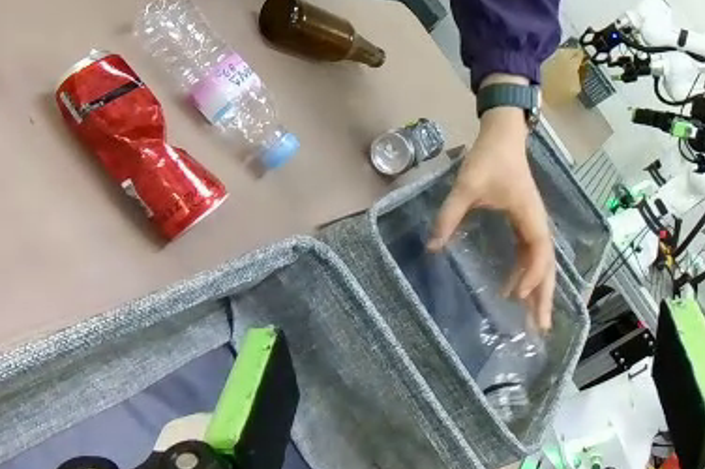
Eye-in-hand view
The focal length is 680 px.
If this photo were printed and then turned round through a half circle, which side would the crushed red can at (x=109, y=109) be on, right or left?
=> Right
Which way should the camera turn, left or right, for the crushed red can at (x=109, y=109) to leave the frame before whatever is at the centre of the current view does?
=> Right
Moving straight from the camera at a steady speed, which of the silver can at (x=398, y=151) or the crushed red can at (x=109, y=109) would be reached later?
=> The silver can
